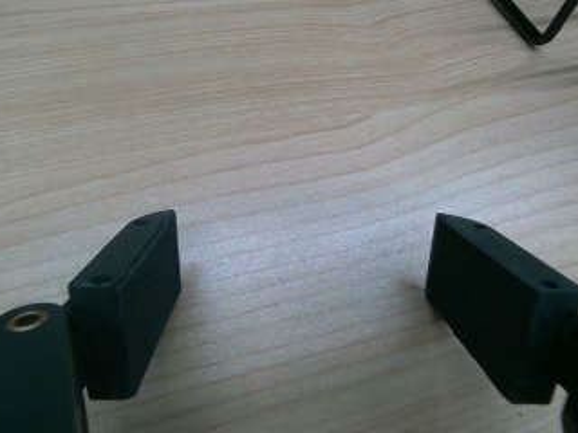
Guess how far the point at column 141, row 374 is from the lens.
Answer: The camera is 7.0 cm from the point at column 141, row 374.
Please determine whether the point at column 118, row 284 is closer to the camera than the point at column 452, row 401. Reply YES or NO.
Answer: YES
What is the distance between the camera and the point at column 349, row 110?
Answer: 14.0 cm from the camera.
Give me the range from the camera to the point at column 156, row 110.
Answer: It's 13.5 cm away.
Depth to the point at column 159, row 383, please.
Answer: Looks like 9.2 cm.
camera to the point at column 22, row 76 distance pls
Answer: It's 14.0 cm away.
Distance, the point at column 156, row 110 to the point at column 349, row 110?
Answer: Estimated: 6.8 cm.
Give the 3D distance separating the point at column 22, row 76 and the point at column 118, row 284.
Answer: Close to 12.4 cm.
